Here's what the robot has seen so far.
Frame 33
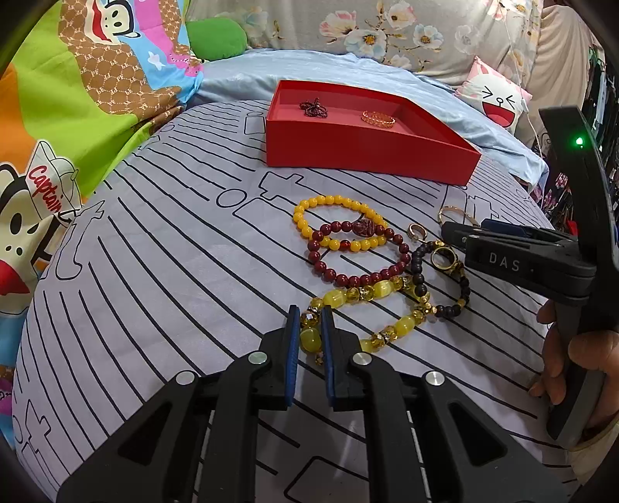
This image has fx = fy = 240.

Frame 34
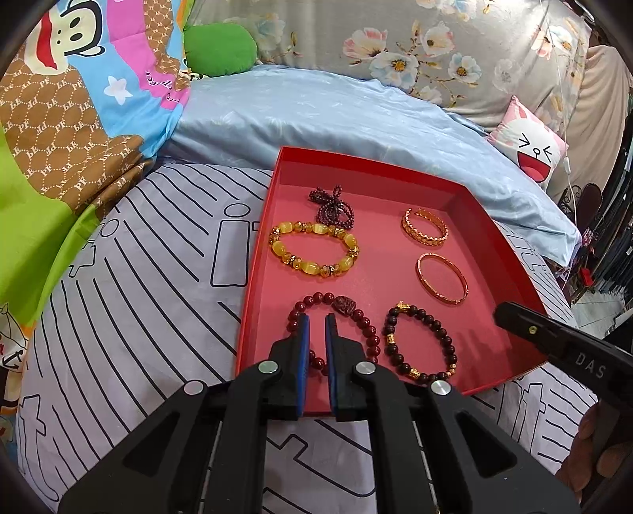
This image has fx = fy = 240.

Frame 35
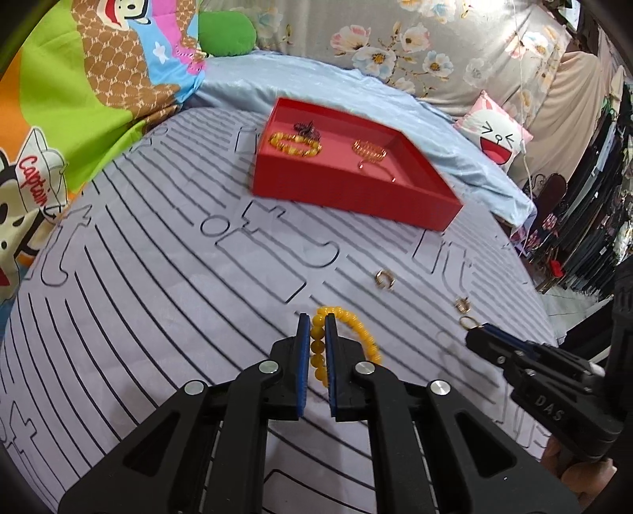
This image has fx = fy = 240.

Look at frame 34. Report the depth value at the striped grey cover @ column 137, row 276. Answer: about 0.156 meters
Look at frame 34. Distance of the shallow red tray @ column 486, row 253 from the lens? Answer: about 0.226 meters
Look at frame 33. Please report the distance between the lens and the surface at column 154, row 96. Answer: about 0.288 meters
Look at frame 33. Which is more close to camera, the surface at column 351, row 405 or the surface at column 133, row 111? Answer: the surface at column 351, row 405
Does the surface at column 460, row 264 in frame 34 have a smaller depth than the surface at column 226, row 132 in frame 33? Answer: yep
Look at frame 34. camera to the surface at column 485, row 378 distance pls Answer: about 0.145 meters
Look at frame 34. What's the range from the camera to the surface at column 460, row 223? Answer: about 0.273 meters
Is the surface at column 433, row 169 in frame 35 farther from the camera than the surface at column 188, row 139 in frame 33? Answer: yep
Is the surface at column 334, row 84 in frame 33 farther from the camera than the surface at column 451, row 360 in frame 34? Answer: yep
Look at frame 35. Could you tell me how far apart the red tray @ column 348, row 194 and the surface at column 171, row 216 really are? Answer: about 0.171 meters
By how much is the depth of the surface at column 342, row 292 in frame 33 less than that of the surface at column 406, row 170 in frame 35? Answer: 0.238 meters
